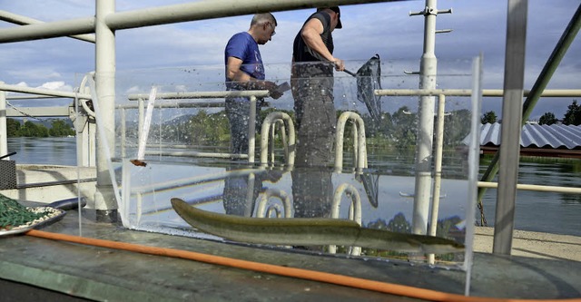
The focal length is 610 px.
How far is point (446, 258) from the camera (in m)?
4.132
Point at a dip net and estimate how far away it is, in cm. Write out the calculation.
Position in the image: (369, 86)
Edges: (369, 59), (374, 124)
Apparent size = sqrt((374 - 369)^2 + (124 - 59)^2) = 65 px
Physical size: about 46.5 cm
Distance = focal length * physical size / apparent size = 610 * 46.5 / 65 = 436.4 cm
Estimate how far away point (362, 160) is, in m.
4.500
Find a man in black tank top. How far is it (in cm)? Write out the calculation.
Position in the image: (314, 112)
Edges: (310, 215), (320, 8)
Apparent size = sqrt((320 - 310)^2 + (215 - 8)^2) = 207 px
Physical size: about 157.8 cm
Distance = focal length * physical size / apparent size = 610 * 157.8 / 207 = 465.0 cm
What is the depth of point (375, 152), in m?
4.454
